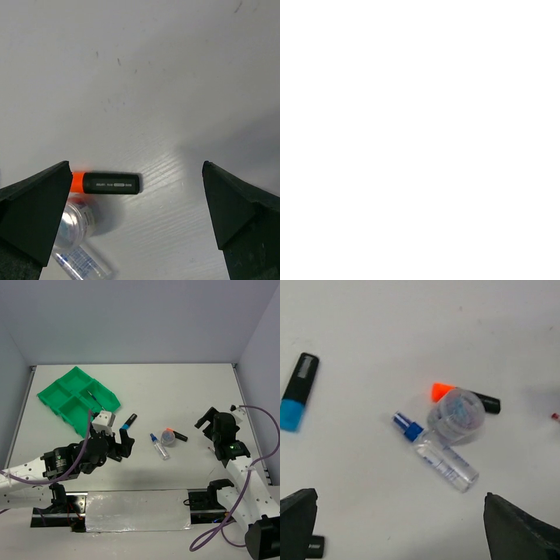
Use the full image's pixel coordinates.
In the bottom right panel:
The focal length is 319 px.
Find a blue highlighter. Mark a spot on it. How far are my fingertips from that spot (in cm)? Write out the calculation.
Where the fingertips would meet: pixel (398, 499), depth ~ 14.9 cm
Blue highlighter: pixel (296, 391), depth ~ 37.2 cm
Ahead = object depth - fingertip depth = 37.2 - 14.9 = 22.3 cm
Right of the fingertips ~ -12.8 cm
Down from the fingertips ~ -10.1 cm
Distance = sqrt(ahead**2 + right**2 + down**2) = sqrt(22.3**2 + (-12.8)**2 + (-10.1)**2) = 27.6 cm
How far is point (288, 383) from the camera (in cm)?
37.6
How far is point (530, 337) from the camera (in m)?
0.54
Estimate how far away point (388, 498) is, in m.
0.38
